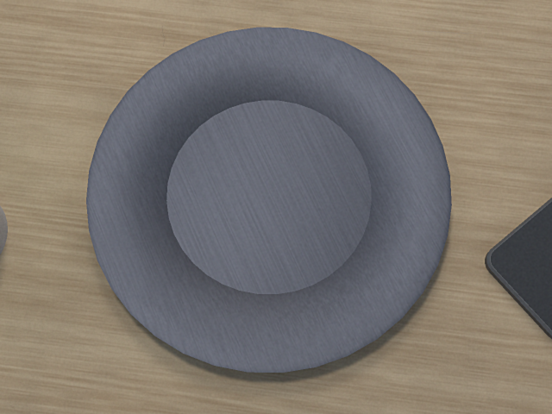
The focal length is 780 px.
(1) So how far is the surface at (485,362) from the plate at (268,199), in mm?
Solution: 167
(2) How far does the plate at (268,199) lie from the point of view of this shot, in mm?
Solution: 502
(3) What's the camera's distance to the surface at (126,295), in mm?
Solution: 473
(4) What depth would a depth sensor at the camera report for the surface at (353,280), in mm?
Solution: 481
